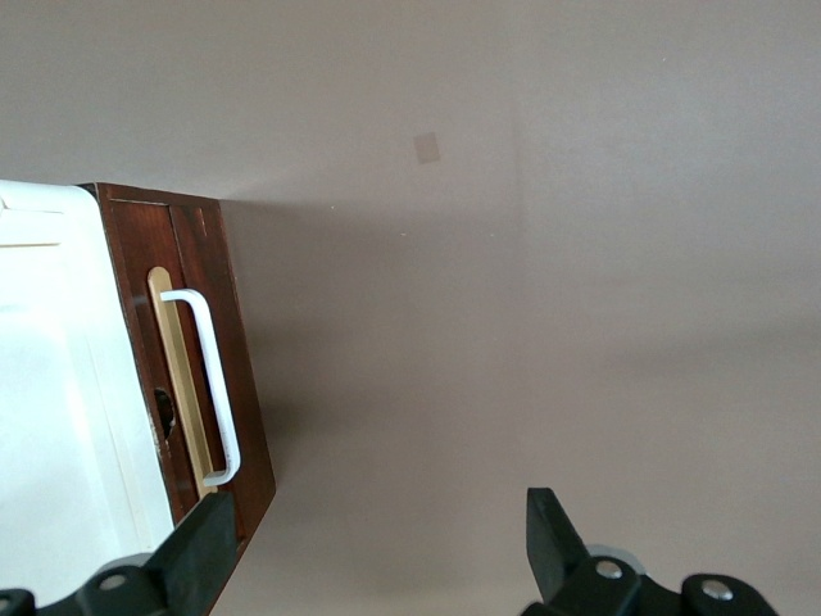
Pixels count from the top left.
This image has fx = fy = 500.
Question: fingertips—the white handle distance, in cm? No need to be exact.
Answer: Around 30 cm to the white handle.

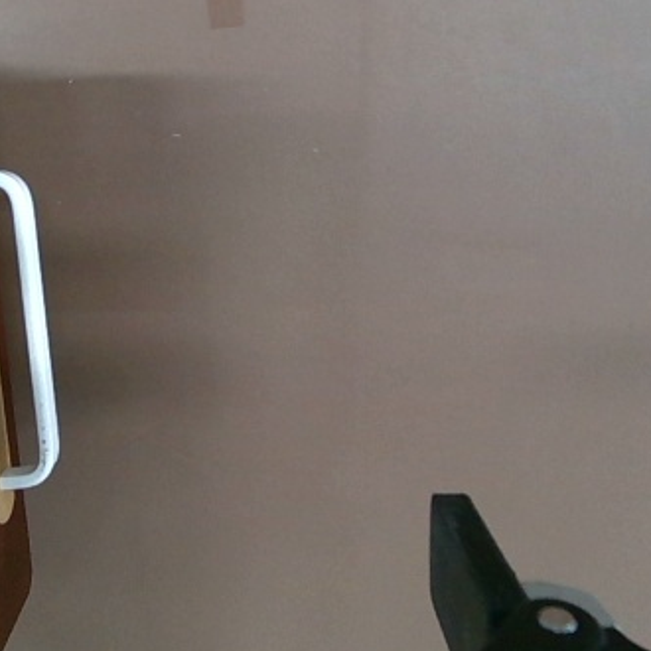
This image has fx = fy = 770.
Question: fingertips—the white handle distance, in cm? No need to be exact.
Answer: Around 26 cm to the white handle.

